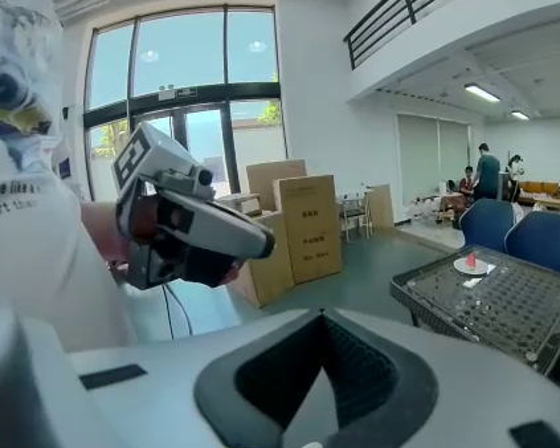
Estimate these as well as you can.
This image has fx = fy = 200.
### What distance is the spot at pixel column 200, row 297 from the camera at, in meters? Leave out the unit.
2.19

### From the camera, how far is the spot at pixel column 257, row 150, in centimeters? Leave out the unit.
354

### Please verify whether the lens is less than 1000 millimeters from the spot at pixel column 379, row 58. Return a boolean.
false

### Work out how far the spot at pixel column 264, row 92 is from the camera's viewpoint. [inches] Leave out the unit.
126

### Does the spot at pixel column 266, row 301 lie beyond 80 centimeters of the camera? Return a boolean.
true

